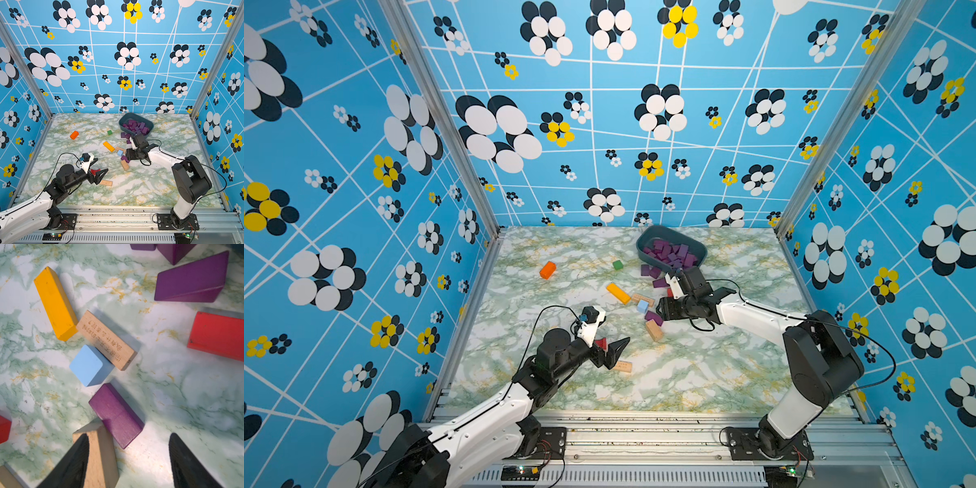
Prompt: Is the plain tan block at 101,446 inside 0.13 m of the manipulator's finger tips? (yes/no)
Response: Yes

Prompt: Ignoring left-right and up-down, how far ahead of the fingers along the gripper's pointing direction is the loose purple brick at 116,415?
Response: 0.043 m

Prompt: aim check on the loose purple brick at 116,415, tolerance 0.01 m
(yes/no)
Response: No

